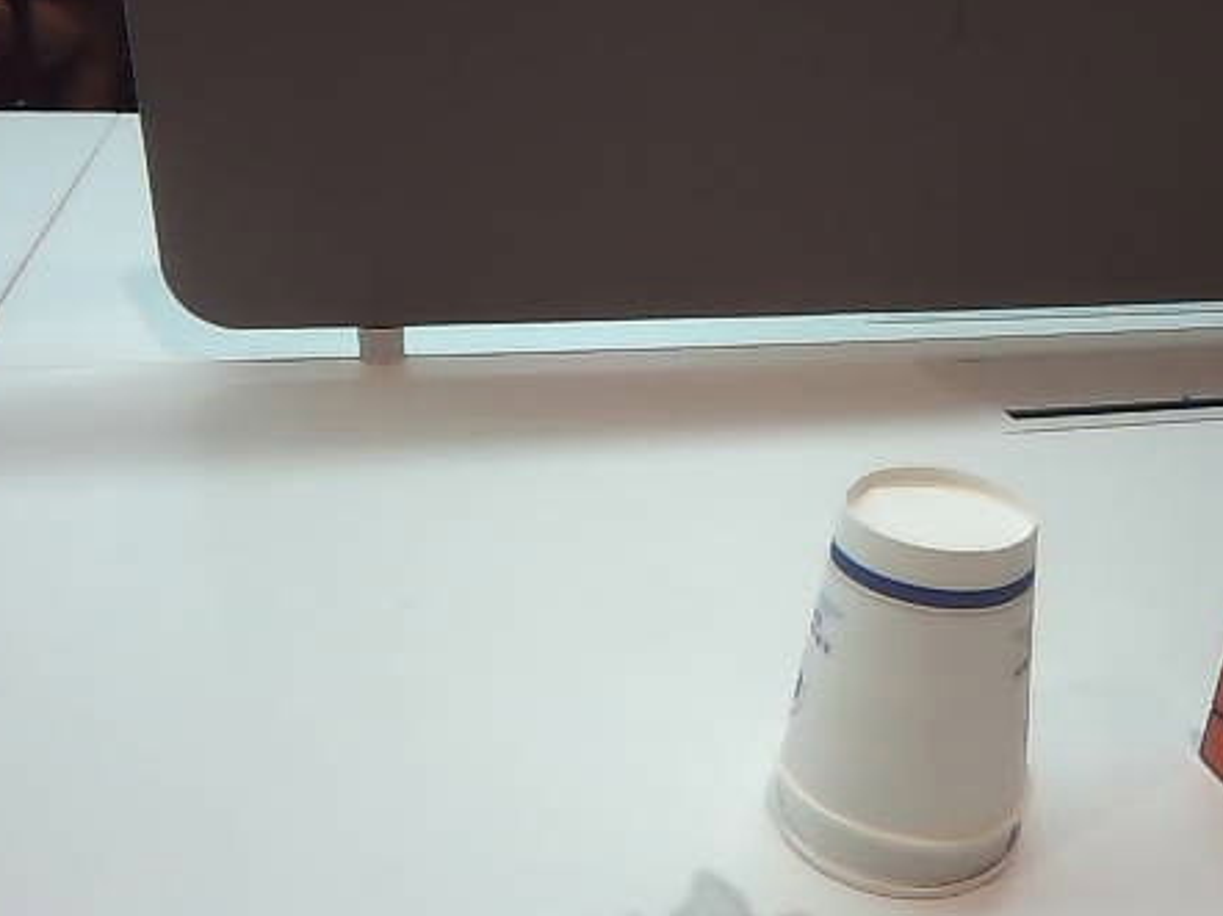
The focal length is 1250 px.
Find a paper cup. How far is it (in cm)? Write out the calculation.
Pixel: (903, 773)
Edge pixels: (875, 888), (974, 477)
Size in the image = √((974 - 875)² + (888 - 477)²) = 423 px
Physical size ≈ 11.5 cm
Distance from the camera = focal length × physical size / size in the image = 1250 × 11.5 / 423 = 34.0 cm
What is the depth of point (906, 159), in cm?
71.4
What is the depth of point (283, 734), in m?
0.38
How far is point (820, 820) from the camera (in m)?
0.34
